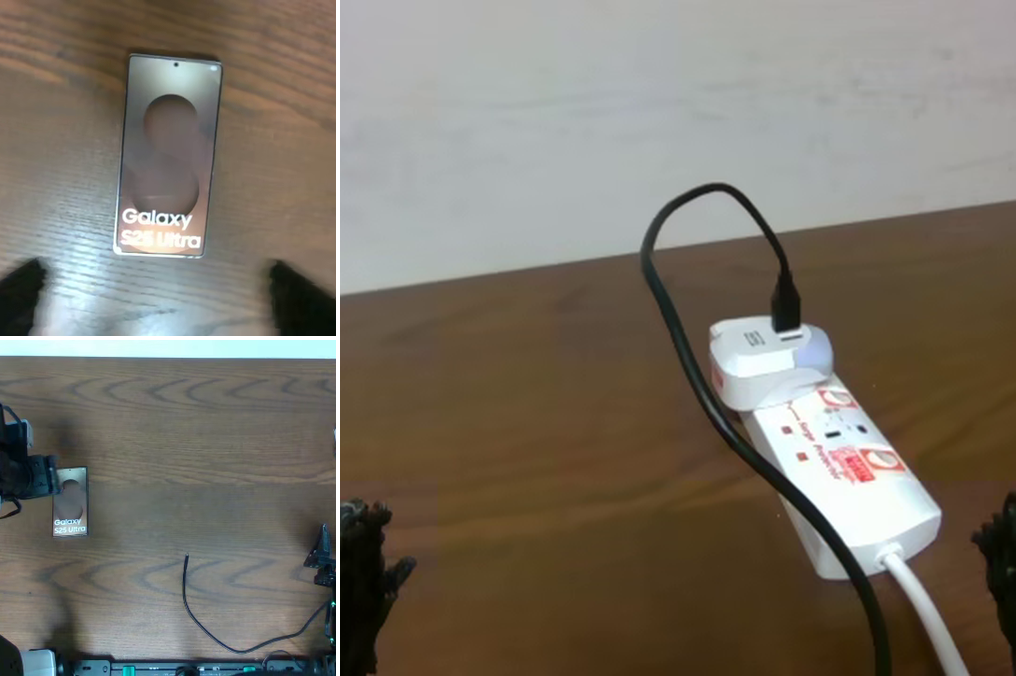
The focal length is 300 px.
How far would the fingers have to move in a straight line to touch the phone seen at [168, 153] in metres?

0.163 meters

